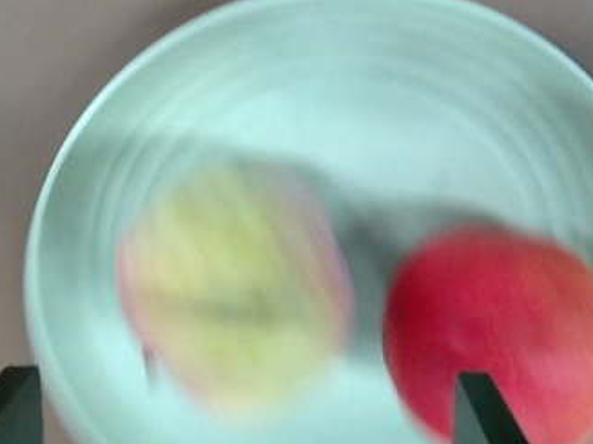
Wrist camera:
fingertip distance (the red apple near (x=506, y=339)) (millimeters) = 83
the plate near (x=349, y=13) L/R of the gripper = right
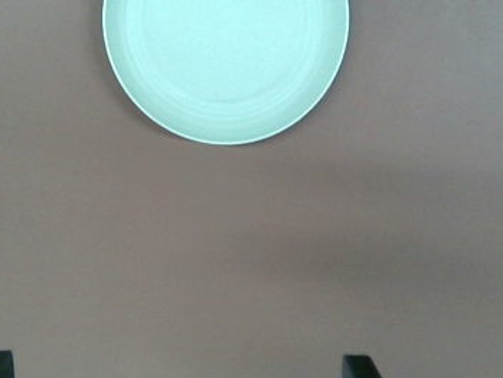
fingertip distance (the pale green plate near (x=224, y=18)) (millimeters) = 413
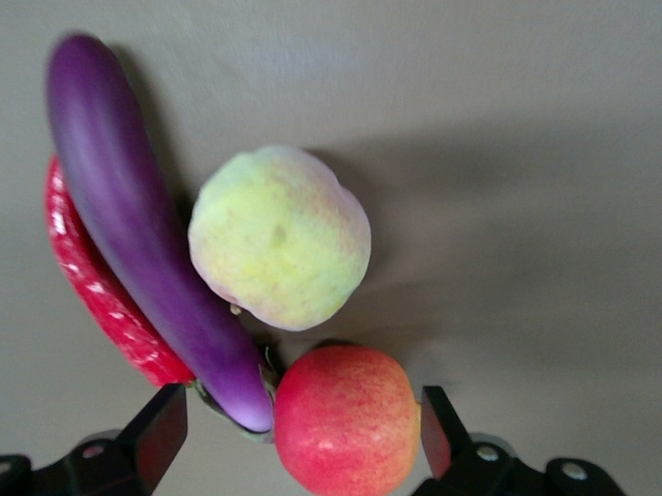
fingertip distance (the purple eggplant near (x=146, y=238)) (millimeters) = 101
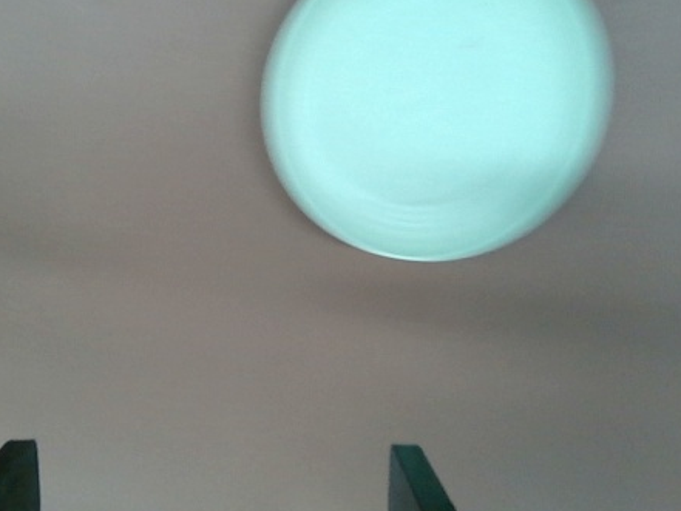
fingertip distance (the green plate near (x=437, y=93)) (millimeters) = 341
